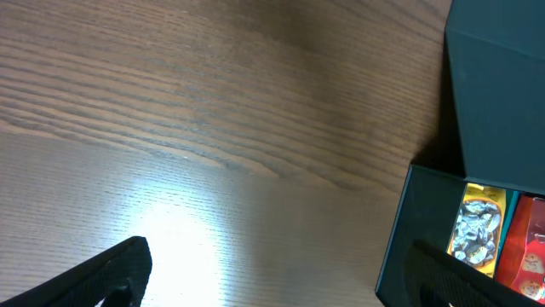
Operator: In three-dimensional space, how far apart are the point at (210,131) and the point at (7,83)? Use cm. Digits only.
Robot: 18.4
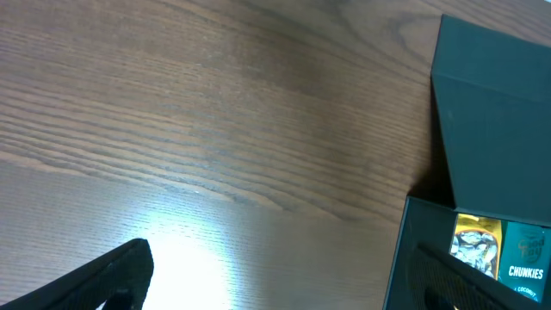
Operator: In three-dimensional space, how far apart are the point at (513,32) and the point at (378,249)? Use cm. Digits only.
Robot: 35.3
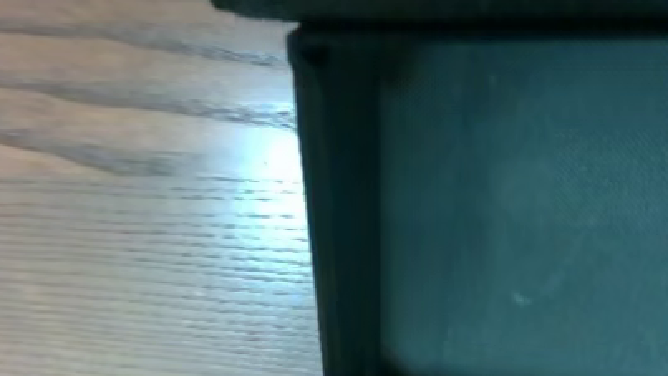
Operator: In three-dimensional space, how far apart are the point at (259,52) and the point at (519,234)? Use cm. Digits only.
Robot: 7.6
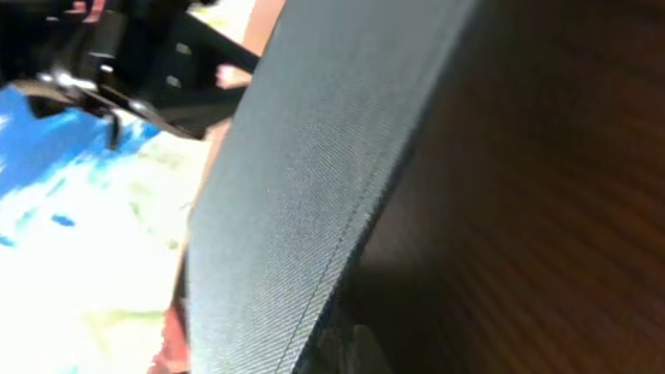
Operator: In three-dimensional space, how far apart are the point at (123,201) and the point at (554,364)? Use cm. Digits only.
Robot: 124.1
